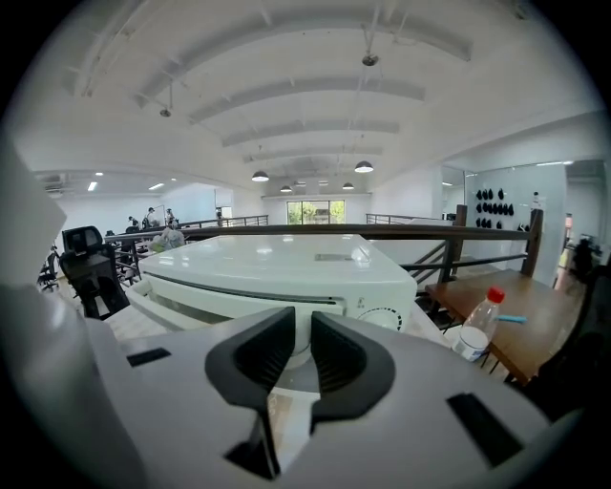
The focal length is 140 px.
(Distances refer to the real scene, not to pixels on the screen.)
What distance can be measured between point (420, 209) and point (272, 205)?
5251 mm

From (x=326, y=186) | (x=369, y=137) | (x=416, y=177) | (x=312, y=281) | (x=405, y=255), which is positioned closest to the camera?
(x=312, y=281)

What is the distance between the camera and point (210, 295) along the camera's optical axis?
133 mm

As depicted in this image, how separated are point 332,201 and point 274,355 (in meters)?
6.034

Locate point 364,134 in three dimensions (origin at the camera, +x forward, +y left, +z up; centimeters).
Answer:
(344.6, -165.1, 310.7)

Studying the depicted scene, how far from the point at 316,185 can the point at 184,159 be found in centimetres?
470.3

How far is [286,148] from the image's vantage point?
14.280 feet

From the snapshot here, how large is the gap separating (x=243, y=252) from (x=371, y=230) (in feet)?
1.986

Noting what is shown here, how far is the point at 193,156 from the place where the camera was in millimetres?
3031

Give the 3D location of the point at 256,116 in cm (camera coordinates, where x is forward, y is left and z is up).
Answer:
(282.3, 128.5, 315.0)

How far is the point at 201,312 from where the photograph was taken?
0.135 metres

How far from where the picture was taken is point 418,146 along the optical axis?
8.578 feet

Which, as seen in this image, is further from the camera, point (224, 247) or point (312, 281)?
point (224, 247)

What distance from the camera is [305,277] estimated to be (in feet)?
0.432

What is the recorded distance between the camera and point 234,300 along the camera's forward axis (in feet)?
0.428

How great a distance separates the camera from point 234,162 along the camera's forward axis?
175.84 inches

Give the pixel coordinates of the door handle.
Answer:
(304,329)

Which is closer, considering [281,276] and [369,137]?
[281,276]
